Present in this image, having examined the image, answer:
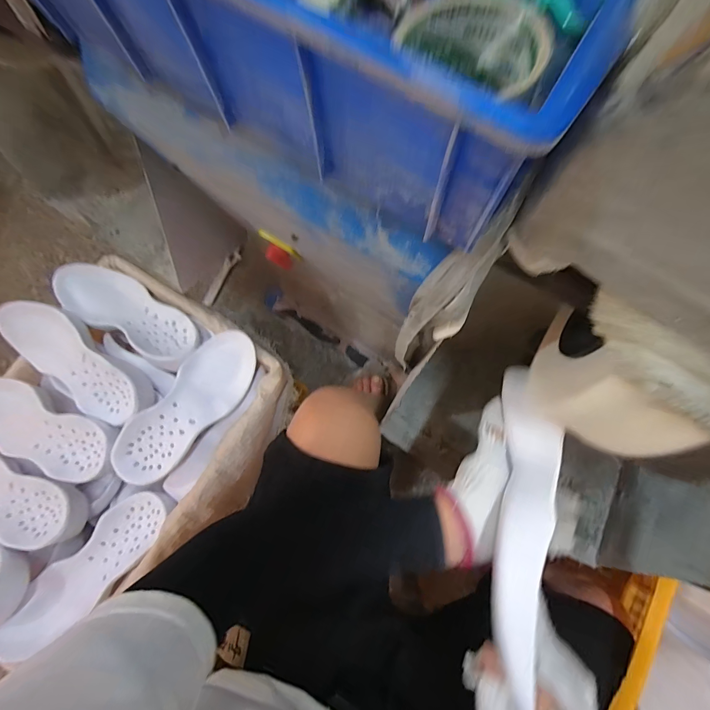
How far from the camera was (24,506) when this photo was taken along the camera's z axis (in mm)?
621

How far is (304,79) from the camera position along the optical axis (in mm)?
170

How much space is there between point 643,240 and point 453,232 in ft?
0.31

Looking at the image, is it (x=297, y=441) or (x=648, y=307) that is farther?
(x=297, y=441)

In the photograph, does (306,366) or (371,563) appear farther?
(306,366)

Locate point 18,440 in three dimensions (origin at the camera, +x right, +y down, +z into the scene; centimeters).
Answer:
(-62.8, 16.0, 64.3)

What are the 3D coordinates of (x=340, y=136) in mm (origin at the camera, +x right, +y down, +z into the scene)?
(-9, -130, 204)

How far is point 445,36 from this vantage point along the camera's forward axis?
216 mm

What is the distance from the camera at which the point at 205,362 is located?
65.3 cm

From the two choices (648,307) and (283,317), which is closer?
(648,307)

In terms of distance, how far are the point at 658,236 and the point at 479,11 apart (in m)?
0.17

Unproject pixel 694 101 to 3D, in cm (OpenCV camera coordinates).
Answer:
(10.8, -8.1, 11.0)

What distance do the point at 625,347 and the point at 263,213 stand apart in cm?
50.6

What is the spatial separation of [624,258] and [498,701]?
328 mm

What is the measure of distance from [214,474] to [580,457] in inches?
25.74

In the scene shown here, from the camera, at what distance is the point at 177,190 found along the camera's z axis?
1.757ft

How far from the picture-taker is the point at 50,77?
0.63m

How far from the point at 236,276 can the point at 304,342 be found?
0.35 metres

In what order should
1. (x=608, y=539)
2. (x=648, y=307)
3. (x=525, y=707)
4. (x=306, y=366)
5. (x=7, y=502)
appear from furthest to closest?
1. (x=306, y=366)
2. (x=7, y=502)
3. (x=608, y=539)
4. (x=525, y=707)
5. (x=648, y=307)

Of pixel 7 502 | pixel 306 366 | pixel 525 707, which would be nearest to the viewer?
pixel 525 707

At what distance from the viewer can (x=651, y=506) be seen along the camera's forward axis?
0.51 meters

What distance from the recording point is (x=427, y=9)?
19.8 cm

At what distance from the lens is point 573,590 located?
0.54m
